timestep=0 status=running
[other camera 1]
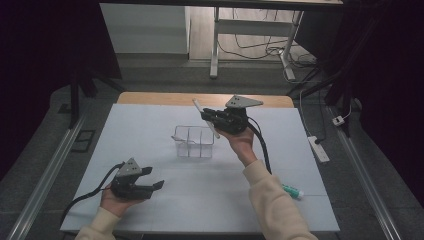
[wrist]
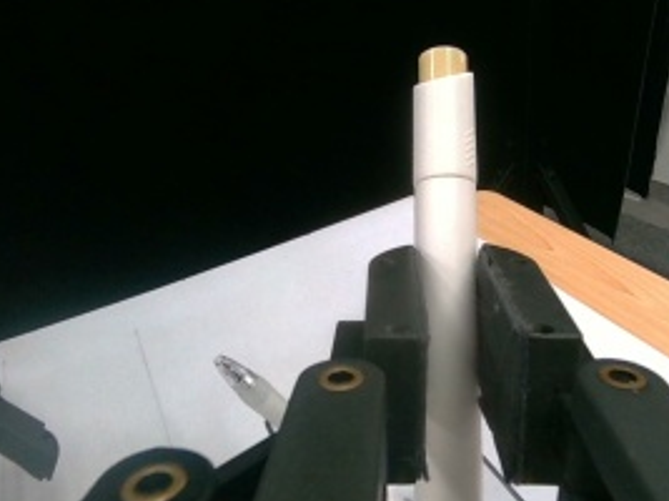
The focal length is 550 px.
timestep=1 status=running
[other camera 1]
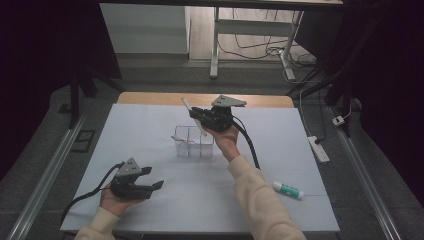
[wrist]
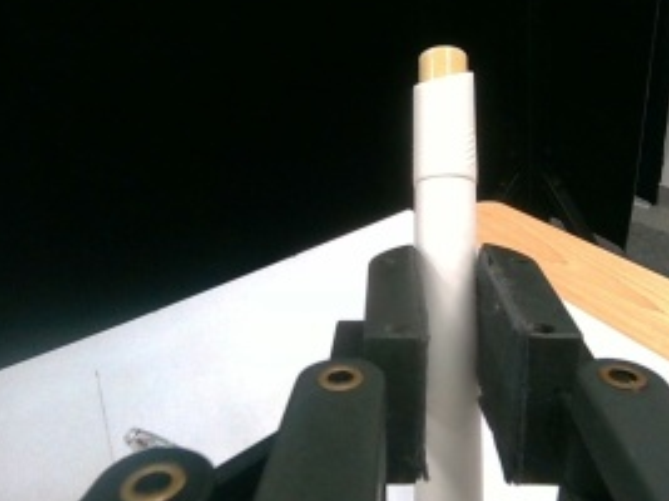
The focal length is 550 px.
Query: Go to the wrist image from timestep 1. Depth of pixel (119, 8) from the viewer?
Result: 26.7 inches
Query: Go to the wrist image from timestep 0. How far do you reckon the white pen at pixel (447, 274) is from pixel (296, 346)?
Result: 12.8 inches
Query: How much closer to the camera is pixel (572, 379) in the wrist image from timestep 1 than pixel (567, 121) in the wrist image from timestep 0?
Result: 46.6 inches
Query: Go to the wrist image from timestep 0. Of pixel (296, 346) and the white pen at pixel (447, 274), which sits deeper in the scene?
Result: pixel (296, 346)
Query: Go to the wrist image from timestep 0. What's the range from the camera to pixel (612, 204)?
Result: 48.5 inches
